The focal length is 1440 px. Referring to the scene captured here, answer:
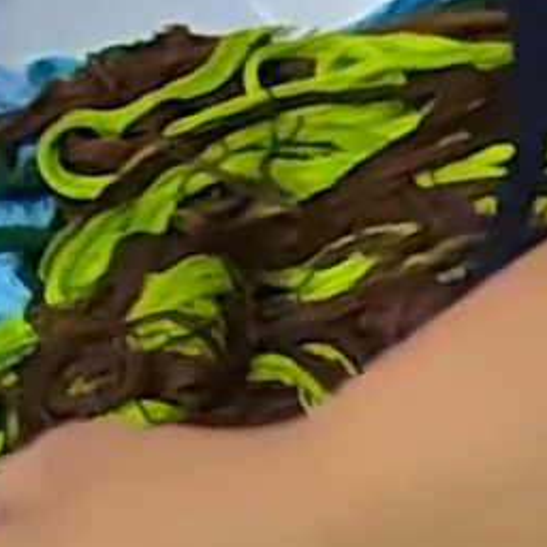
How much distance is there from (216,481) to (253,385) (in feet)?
0.562

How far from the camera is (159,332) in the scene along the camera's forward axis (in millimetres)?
479

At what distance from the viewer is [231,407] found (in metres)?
0.475

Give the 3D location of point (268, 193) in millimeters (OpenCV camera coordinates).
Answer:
(-2, -32, 573)

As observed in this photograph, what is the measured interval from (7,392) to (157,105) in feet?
0.534

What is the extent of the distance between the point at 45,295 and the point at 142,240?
4.4 centimetres

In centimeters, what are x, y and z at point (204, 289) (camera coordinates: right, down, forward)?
(-2.4, 0.6, 50.3)

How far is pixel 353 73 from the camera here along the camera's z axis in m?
0.600

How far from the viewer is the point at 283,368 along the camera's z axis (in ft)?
1.642

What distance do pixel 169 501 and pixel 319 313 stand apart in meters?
0.218

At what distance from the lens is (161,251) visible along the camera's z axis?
1.683 feet

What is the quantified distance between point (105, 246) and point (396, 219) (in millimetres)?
118

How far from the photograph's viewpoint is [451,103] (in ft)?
1.947

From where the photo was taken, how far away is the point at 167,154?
1.866 feet

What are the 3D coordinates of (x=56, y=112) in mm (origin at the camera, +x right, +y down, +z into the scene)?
(-91, -68, 604)

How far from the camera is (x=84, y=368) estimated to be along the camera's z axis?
472 mm

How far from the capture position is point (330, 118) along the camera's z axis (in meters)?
0.587
